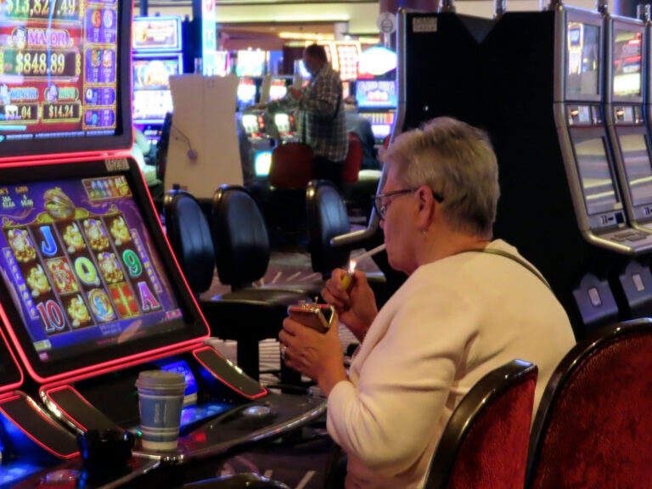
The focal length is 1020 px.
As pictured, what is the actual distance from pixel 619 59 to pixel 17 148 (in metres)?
3.60

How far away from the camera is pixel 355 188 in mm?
9906

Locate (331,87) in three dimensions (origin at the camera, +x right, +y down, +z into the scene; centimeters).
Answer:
(4, -127, 827)

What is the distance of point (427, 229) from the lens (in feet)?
5.81

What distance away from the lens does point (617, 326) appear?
5.15 ft

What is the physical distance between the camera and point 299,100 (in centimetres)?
848

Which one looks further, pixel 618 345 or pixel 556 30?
pixel 556 30

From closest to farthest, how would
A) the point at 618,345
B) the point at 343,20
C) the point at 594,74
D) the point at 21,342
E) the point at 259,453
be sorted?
the point at 618,345 → the point at 21,342 → the point at 259,453 → the point at 594,74 → the point at 343,20

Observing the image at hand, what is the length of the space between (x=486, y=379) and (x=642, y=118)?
163 inches

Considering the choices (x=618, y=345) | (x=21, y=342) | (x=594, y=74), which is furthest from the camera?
(x=594, y=74)

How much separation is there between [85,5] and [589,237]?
8.61 ft

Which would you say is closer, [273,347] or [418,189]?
[418,189]

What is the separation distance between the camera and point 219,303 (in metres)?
3.92

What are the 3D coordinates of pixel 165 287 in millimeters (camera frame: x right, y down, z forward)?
(-356, 95, 2262)

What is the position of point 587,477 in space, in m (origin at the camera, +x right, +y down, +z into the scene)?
(0.41, 0.36, 1.60)

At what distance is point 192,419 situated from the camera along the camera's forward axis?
203 centimetres

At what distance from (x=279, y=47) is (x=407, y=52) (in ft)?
60.1

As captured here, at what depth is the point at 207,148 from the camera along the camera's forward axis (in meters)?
8.33

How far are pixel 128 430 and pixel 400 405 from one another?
610mm

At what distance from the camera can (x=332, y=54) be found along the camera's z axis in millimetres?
13680

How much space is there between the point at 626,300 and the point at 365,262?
343 cm

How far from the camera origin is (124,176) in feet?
7.44

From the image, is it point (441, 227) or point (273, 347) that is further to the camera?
point (273, 347)
